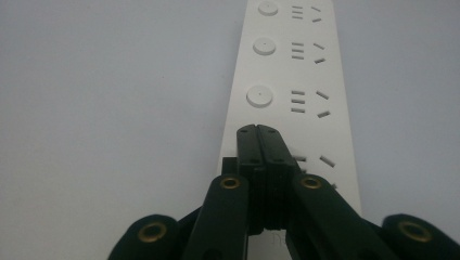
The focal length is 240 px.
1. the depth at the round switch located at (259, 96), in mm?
127 mm.
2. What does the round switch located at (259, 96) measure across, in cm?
1.3 cm.
